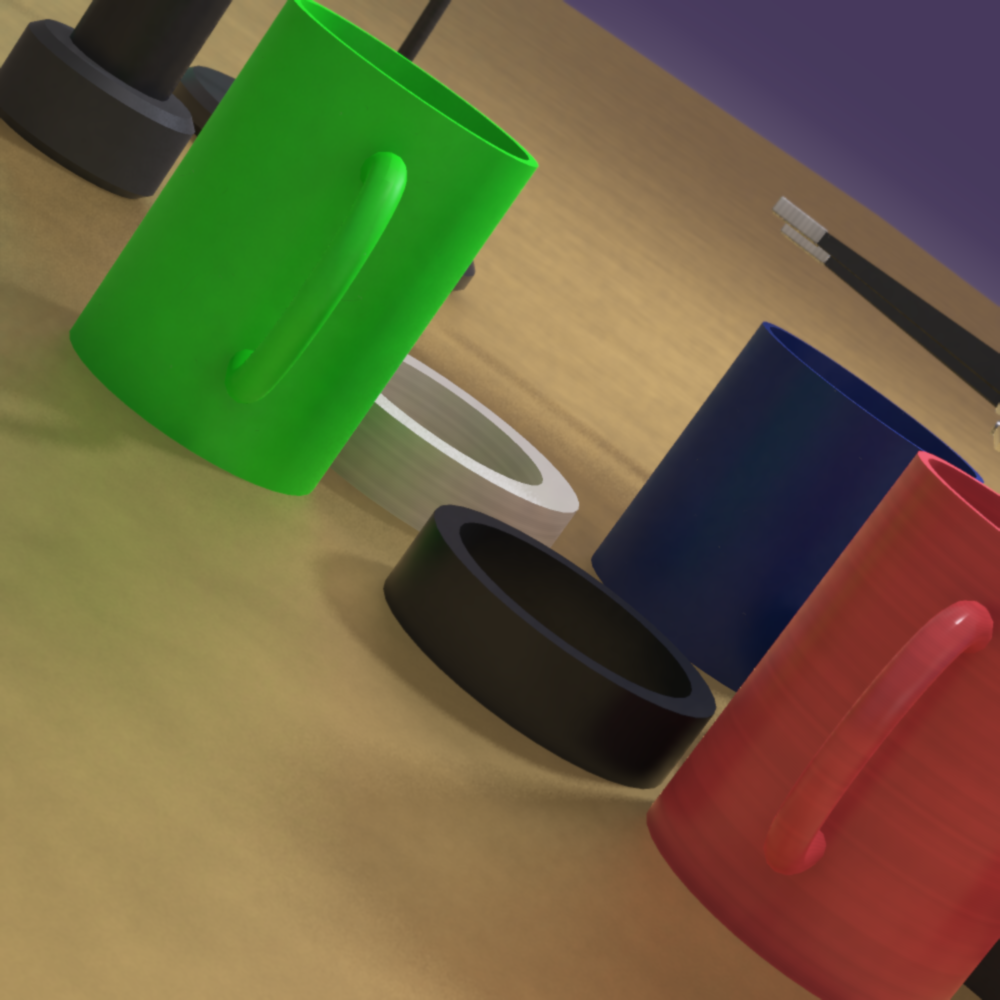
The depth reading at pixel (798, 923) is 58 cm.
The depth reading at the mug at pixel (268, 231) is 64 cm.
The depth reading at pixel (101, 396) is 65 cm.
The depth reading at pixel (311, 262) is 64 cm.
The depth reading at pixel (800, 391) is 79 cm.
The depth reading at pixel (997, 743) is 57 cm.
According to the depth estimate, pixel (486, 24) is 318 cm from the camera.
